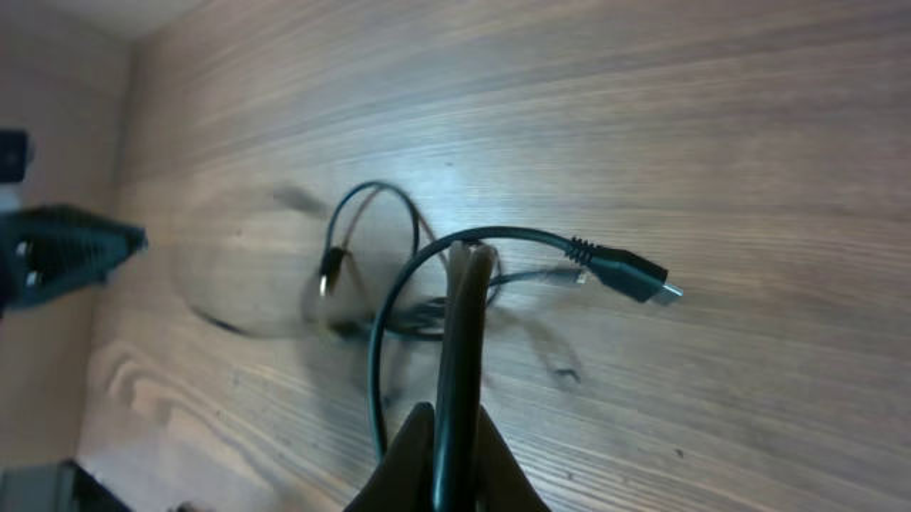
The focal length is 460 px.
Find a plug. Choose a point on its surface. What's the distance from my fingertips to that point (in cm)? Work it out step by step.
Where the fingertips would meet: pixel (450, 424), depth ≈ 9.5 cm
Plug: pixel (621, 269), depth ≈ 31.6 cm
Ahead = object depth − fingertip depth = 31.6 − 9.5 = 22.1 cm
Right of the fingertips ≈ 11.7 cm
Down from the fingertips ≈ -2.5 cm
Straight-line distance = √(ahead² + right² + down²) = √(22.1² + 11.7² + (-2.5)²) = 25.1 cm
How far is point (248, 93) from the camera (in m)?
0.625
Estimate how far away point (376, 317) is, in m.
0.438
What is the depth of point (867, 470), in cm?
23.6
